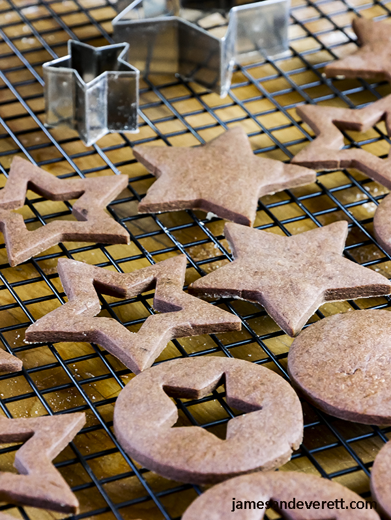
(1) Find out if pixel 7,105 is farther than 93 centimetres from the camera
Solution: No
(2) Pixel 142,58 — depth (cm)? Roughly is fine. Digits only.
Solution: 52
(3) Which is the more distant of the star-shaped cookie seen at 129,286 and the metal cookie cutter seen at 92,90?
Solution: metal cookie cutter
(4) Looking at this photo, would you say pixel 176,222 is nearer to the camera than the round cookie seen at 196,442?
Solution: No
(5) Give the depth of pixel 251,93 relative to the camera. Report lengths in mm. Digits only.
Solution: 513
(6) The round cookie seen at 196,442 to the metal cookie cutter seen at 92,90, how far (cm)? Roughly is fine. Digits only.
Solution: 18
